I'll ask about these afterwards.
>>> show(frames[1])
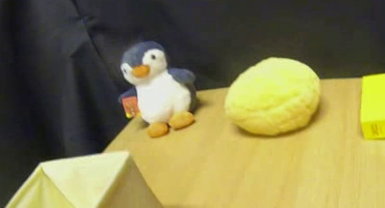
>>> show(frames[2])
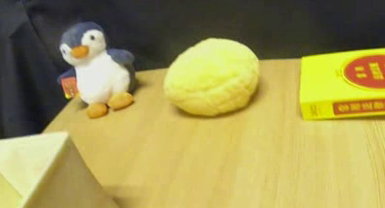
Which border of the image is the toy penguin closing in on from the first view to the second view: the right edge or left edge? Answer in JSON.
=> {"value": "left edge"}
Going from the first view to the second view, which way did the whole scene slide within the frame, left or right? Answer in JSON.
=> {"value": "left"}
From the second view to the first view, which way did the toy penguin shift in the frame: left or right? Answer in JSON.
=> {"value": "right"}
